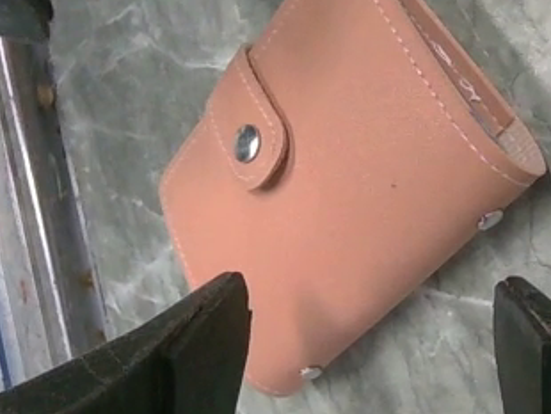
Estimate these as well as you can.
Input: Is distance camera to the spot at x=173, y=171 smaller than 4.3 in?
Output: No
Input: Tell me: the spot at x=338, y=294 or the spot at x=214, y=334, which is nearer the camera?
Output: The spot at x=214, y=334 is the nearer one.
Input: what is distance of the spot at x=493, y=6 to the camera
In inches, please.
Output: It's 6.1 in away.
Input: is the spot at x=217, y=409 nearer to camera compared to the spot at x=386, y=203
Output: Yes
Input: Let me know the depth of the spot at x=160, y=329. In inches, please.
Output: Looks like 4.6 in.
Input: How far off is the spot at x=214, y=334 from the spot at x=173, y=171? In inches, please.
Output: Just about 4.0 in.
